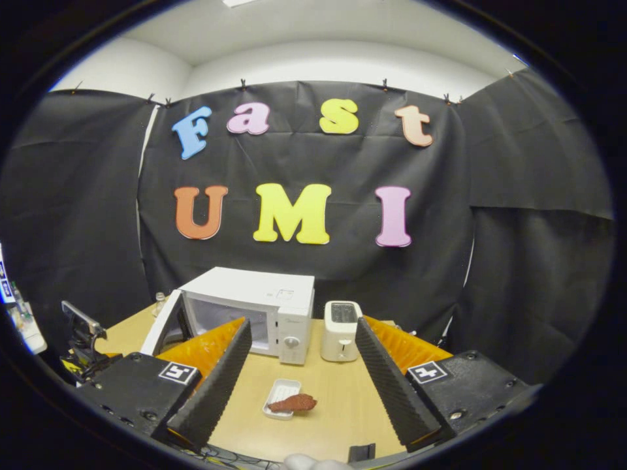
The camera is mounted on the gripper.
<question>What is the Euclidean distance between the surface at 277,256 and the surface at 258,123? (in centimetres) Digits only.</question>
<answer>78.0</answer>
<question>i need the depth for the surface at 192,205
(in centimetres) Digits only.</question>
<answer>93.7</answer>
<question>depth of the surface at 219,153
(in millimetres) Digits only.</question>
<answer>904</answer>
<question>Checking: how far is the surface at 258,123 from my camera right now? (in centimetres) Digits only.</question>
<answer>88.9</answer>
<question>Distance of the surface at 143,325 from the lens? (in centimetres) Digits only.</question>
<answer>56.2</answer>
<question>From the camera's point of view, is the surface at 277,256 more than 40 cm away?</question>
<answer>yes</answer>
